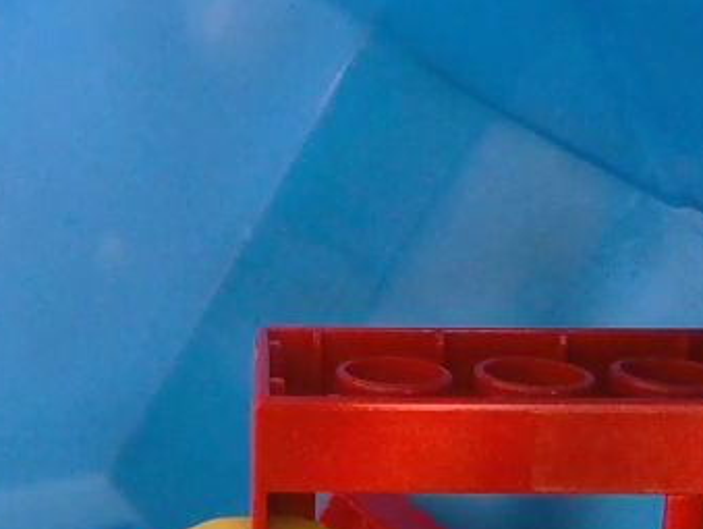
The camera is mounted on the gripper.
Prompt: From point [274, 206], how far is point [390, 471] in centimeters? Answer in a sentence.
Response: In the real scene, point [274, 206] and point [390, 471] are separated by 11.1 centimeters, point to point.

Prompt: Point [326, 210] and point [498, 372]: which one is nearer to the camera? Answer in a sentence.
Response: Between point [326, 210] and point [498, 372], the one that comes first in depth is point [498, 372].

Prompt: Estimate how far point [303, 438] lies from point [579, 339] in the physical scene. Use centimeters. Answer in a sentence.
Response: The actual distance between point [579, 339] and point [303, 438] is close to 4.4 centimeters.

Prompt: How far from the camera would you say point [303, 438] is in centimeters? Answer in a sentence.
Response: Point [303, 438] sits 7.7 centimeters from the camera.

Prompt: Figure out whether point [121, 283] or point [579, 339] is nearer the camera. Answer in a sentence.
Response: In this photo, of point [579, 339] and point [121, 283], the one closer to the camera is point [579, 339].

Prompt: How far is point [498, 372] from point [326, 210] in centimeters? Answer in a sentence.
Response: The real-world distance between point [498, 372] and point [326, 210] is approximately 8.6 centimeters.

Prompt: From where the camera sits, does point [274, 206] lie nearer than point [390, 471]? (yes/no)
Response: No.

